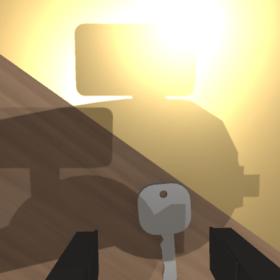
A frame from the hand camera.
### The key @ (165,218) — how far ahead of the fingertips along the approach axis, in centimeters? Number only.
5.0

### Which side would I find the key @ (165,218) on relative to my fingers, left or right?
right

